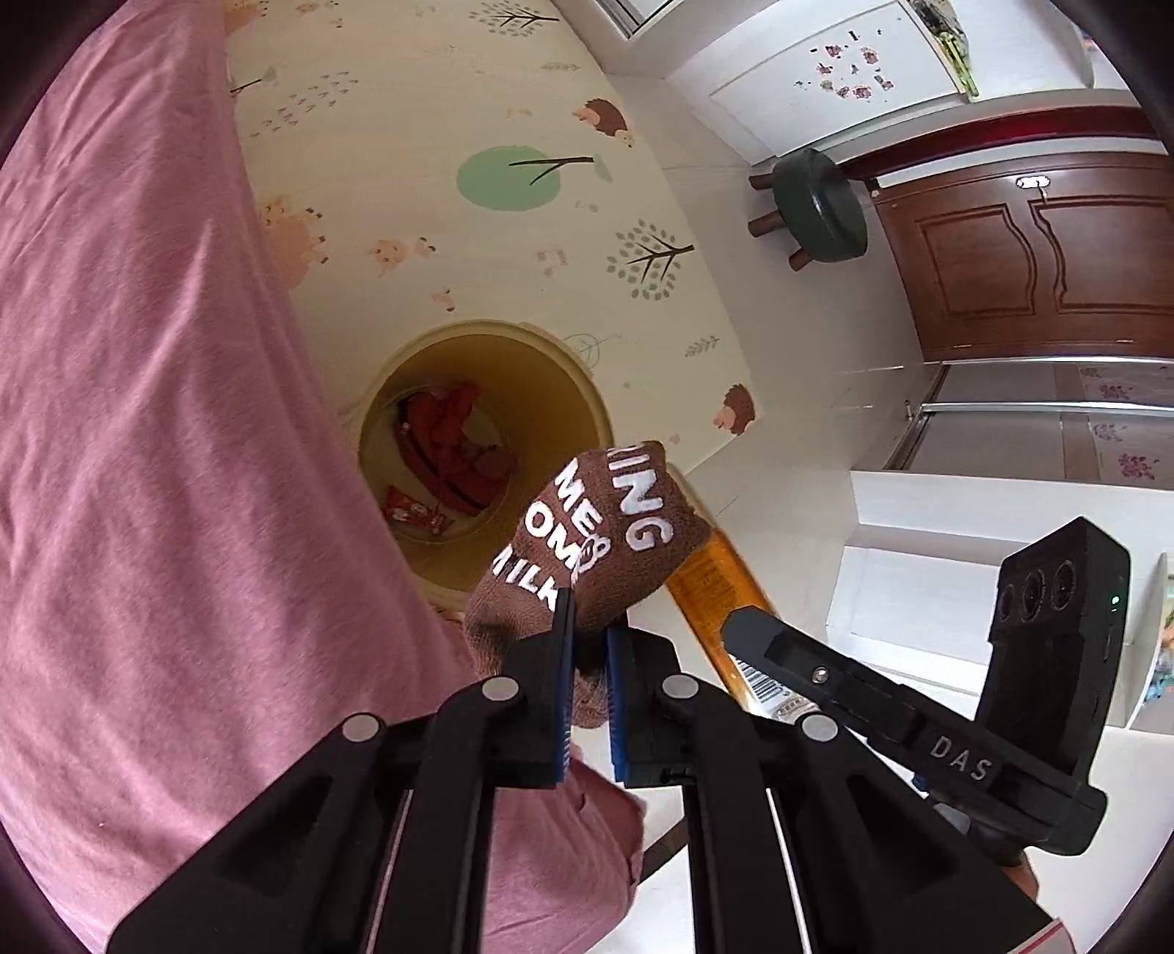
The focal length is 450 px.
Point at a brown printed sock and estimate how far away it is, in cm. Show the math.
Location: (613, 525)
Endpoints: (531, 504), (614, 620)
Apparent span = √((614 - 531)² + (620 - 504)²) = 143 px
True span ≈ 3.8 cm
Depth = focal length × true span / apparent span = 450 × 3.8 / 143 = 12.0 cm
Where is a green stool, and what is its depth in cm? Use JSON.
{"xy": [817, 207], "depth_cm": 84.9}
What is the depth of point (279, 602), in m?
0.129
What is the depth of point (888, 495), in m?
1.239
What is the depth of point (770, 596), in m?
1.145
